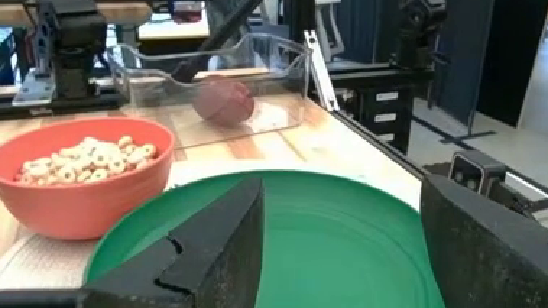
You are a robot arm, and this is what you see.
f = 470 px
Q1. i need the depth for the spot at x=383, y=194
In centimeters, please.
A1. Approximately 41.4 centimeters

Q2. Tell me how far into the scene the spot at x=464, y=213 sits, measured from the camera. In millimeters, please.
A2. Approximately 82 millimeters

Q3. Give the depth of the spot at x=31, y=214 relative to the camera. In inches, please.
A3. Approximately 14.5 inches

